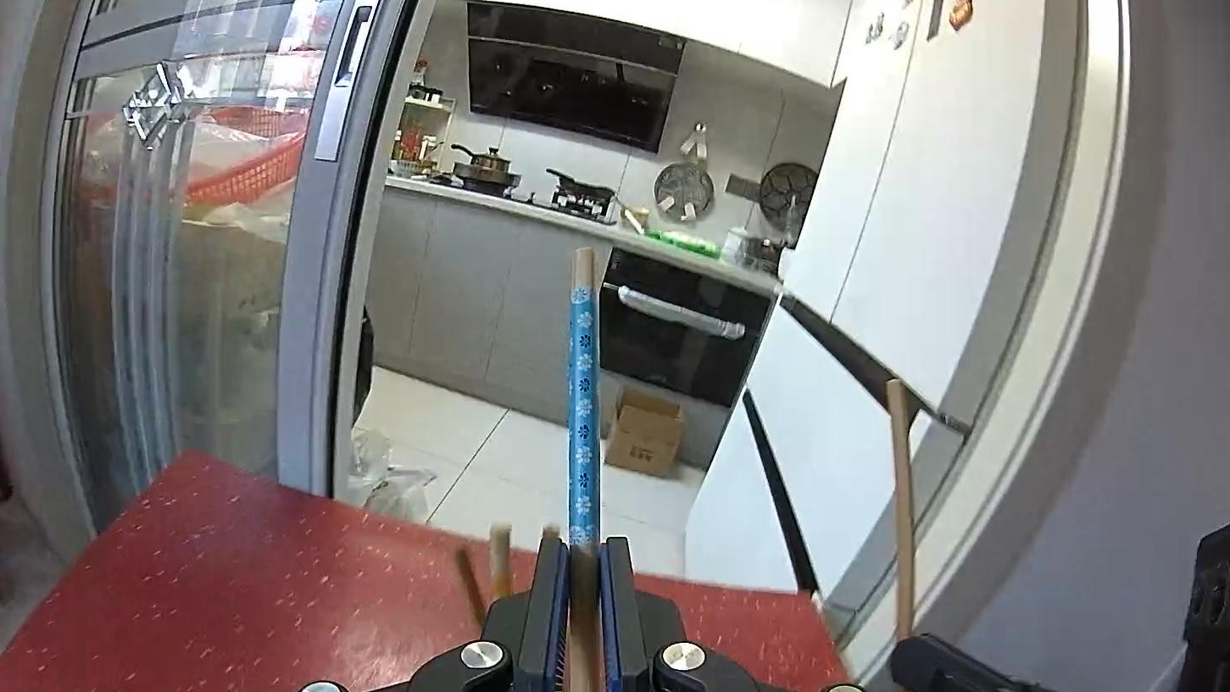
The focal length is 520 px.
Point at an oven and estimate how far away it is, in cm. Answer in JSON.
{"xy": [681, 331], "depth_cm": 184.4}
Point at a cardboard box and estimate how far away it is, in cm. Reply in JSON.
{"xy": [643, 438], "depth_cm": 183.2}
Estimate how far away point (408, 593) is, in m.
0.428
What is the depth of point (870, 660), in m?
0.457
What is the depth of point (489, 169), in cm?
191.2
